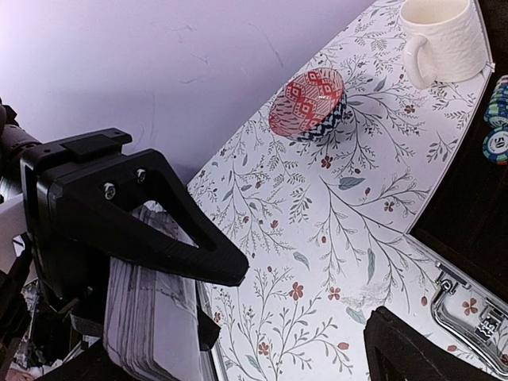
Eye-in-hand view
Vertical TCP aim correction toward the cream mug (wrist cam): up
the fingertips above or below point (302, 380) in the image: above
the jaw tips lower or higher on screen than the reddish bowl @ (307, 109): lower
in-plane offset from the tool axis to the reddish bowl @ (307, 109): 3in right / 1in up
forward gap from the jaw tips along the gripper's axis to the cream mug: 8in
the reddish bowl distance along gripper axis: 13in
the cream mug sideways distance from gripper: 8in right
